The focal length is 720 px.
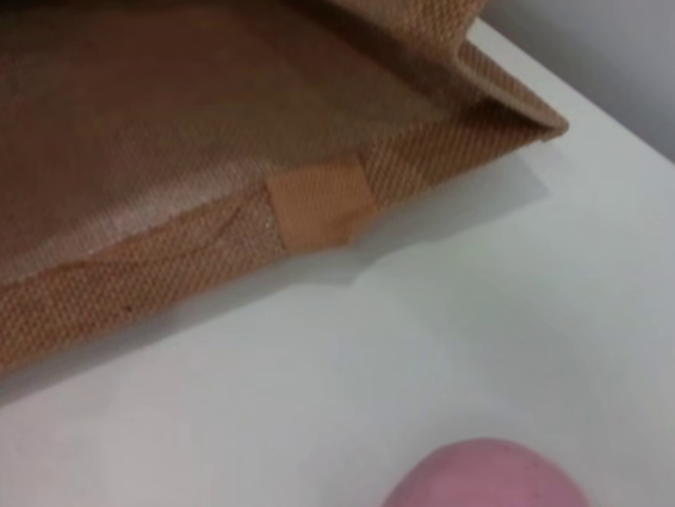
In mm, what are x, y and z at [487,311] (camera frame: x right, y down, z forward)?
(50, 20, 242)

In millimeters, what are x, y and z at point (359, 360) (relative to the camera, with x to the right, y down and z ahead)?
(7, 33, 223)

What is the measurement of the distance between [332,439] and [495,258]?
0.092m

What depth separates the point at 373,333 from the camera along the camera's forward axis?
22.9cm

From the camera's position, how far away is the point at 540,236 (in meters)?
0.265

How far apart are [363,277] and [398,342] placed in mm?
26

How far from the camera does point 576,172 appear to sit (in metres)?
0.288

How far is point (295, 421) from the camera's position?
209mm

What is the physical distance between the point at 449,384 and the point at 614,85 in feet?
0.723

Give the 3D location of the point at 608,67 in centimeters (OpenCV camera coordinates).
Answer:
(13.7, -9.4, 36.7)

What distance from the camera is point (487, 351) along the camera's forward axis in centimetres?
23.2

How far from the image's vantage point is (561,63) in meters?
0.384

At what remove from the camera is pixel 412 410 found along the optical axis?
0.216 meters

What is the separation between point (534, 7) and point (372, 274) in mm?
210

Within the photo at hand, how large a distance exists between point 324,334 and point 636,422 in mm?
99

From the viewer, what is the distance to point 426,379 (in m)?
0.222

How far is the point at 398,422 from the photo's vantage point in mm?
213
